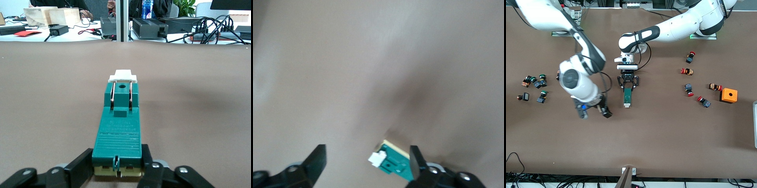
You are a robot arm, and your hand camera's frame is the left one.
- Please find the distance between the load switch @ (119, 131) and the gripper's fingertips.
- Something like 3.4 cm.
